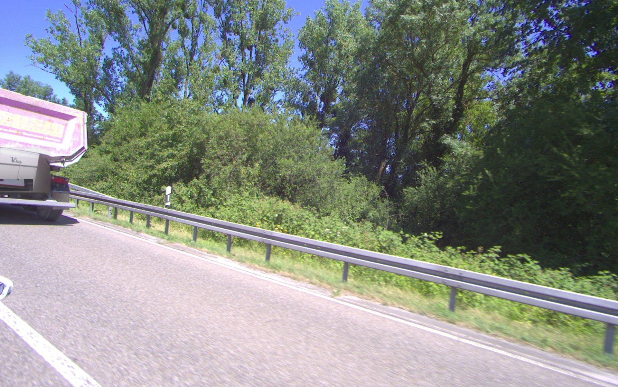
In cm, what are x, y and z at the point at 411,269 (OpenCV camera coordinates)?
(182, 116, 569)

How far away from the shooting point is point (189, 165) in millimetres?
14636

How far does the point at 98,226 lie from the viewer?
379 inches

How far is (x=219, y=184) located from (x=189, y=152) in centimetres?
239

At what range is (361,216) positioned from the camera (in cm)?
1777

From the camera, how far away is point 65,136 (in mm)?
7508

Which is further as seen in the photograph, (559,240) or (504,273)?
(559,240)

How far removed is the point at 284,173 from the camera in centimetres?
1352

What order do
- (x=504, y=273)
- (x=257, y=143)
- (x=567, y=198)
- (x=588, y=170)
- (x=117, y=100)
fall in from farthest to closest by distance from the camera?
1. (x=117, y=100)
2. (x=257, y=143)
3. (x=567, y=198)
4. (x=588, y=170)
5. (x=504, y=273)

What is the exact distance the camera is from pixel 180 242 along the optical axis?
8801mm

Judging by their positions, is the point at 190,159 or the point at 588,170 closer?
the point at 588,170

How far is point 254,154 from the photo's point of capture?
50.7 ft

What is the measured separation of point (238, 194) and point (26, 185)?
7.02 m

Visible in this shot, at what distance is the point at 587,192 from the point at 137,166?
62.7 feet

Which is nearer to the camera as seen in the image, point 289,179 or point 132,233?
point 132,233

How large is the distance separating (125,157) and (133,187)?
2827mm

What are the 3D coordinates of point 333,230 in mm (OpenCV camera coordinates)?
(780, 884, 10481)

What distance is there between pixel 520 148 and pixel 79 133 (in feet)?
46.1

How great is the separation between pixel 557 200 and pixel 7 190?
53.5 feet

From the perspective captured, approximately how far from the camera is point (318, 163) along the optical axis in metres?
14.5

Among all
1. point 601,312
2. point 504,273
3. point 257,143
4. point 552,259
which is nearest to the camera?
point 601,312

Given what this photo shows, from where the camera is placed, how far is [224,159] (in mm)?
14145

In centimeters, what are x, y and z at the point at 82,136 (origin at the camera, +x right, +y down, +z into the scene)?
(-559, -154, 780)
